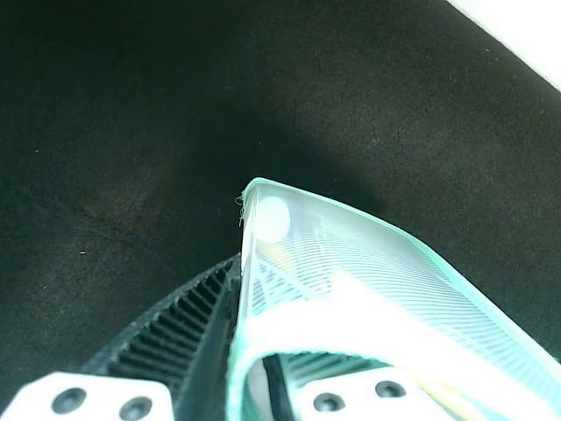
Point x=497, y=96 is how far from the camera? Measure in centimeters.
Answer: 21.2 centimeters.
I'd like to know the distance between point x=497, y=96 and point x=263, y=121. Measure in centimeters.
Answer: 12.6 centimeters.
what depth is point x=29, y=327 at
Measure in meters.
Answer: 0.200 meters.
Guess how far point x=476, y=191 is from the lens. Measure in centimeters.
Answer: 21.8 centimeters.
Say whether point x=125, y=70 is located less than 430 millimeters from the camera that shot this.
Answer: Yes.
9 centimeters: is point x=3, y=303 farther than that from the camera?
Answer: Yes.
